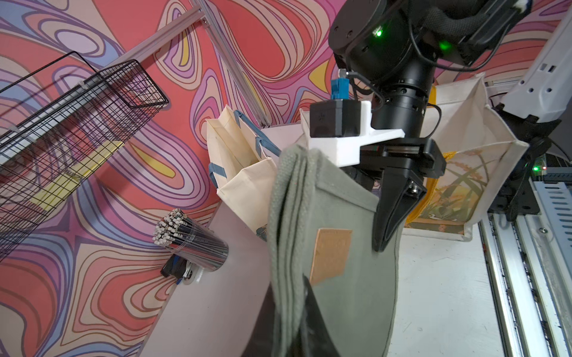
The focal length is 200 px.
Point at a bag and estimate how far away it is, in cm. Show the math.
Pixel: (243, 184)
Edges: (219, 196), (272, 143)
Apparent span = sqrt((272 - 219)**2 + (196 - 143)**2) = 75 px
Real span ~ 15.5 cm
Distance = focal length * real span / apparent span = 200 * 15.5 / 75 = 41.3 cm
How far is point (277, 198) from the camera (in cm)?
7.5
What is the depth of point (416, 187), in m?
0.196
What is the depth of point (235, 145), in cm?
64.3
